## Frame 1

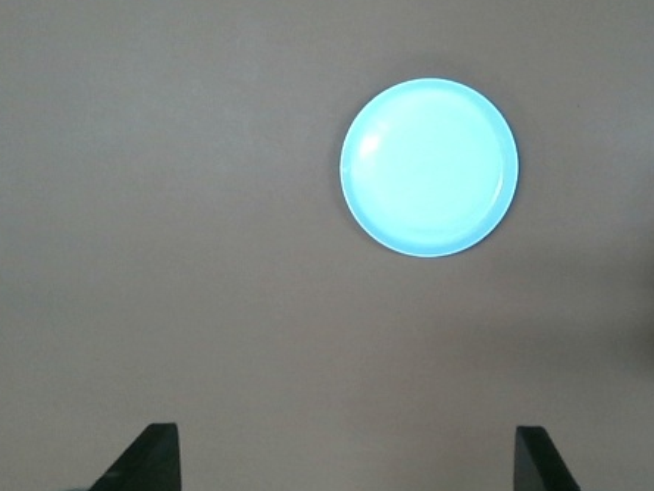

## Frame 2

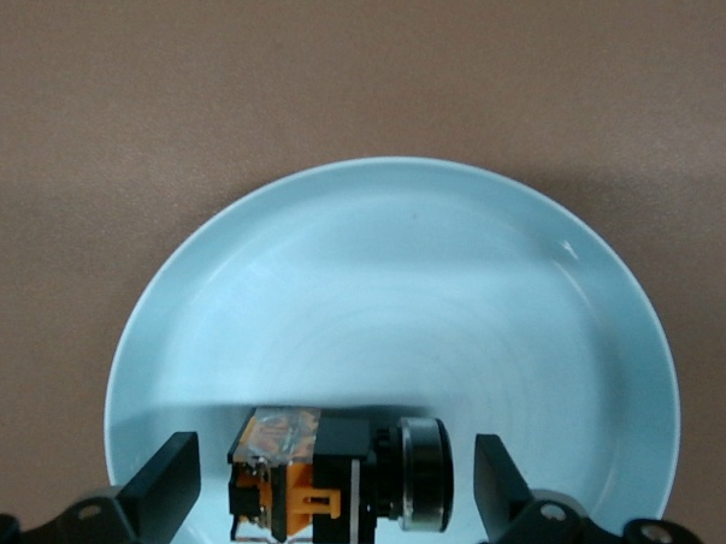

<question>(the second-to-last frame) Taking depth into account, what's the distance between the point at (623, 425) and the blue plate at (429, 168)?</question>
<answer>Approx. 35.9 centimetres</answer>
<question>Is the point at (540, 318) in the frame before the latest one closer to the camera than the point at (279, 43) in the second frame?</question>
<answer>No</answer>
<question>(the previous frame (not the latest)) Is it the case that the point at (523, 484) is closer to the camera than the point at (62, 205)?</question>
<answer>Yes</answer>
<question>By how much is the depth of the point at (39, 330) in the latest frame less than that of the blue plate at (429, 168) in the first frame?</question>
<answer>43.6 centimetres</answer>
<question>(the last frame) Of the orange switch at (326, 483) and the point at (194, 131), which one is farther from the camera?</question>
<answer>The point at (194, 131)</answer>
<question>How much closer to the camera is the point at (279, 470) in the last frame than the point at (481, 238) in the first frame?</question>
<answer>45.9 centimetres</answer>
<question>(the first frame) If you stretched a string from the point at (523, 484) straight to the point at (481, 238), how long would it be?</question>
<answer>Approx. 46.8 centimetres</answer>
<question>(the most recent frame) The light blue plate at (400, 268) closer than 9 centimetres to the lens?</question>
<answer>No</answer>
